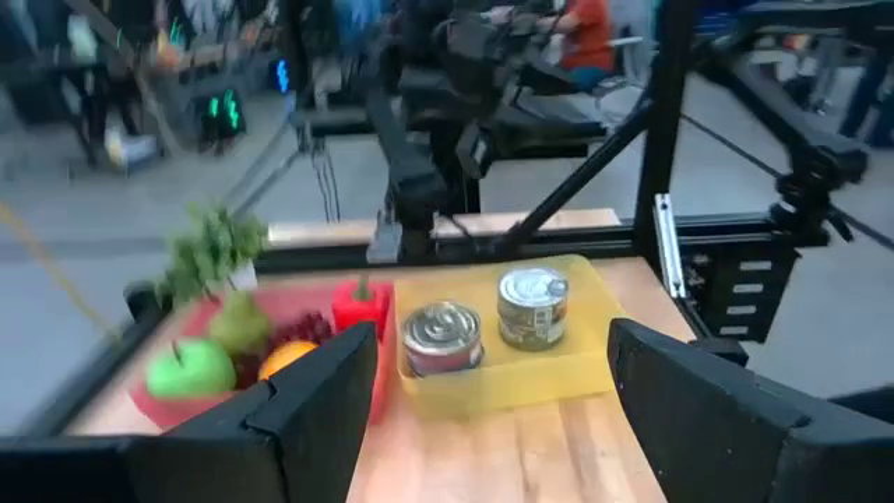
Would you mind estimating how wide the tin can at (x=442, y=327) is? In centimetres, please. 7.7 cm
